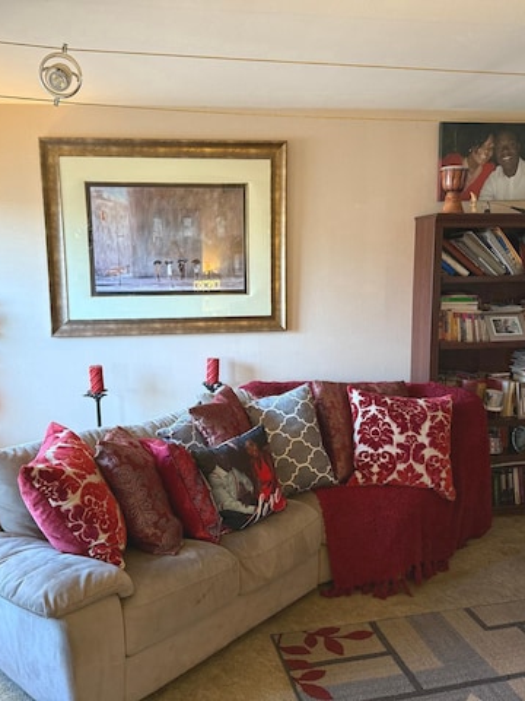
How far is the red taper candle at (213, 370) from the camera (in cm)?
339.1
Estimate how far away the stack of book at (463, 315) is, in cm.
350.0
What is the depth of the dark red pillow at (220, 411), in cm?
275.1
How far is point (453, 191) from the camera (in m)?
3.363
